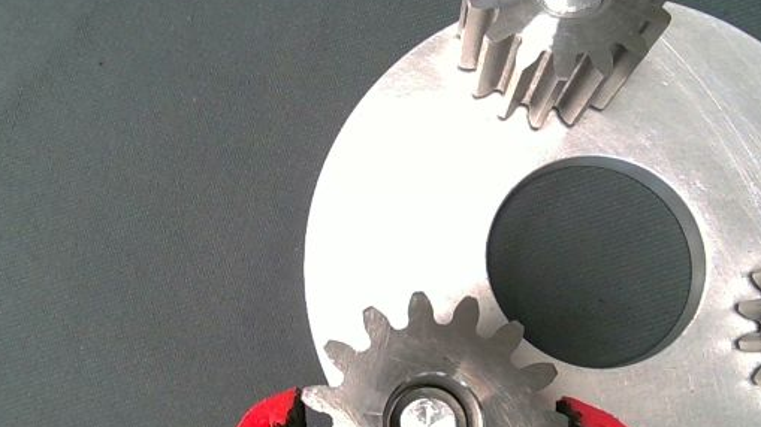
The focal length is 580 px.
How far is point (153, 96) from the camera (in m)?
0.15
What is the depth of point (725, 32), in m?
0.14
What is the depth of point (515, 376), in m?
0.09
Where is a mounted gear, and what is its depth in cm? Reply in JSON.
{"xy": [562, 3], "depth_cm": 10.9}
